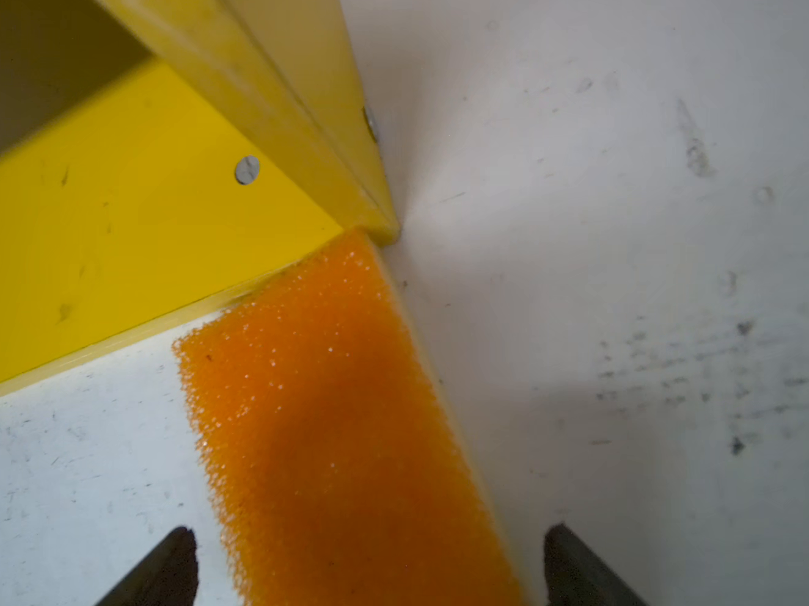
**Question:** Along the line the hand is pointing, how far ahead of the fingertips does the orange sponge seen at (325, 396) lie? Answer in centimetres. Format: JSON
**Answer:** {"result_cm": 2.3}

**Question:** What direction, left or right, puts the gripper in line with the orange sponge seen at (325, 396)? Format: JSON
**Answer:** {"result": "left"}

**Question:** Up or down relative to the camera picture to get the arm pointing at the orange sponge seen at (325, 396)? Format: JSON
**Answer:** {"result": "up"}

